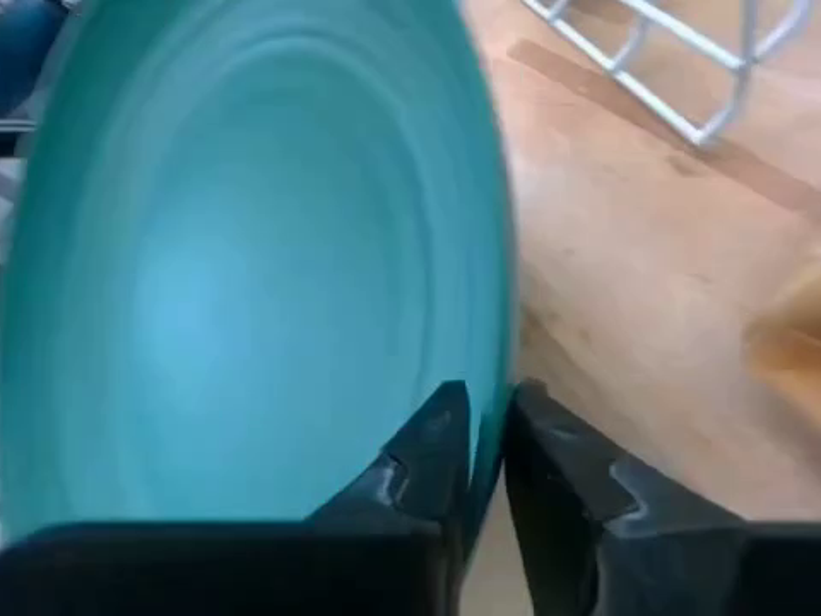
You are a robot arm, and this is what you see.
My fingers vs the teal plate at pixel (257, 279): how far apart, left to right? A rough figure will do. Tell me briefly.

Should be 69 millimeters to the left.

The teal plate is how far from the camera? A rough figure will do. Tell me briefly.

Depth: 182 millimeters.

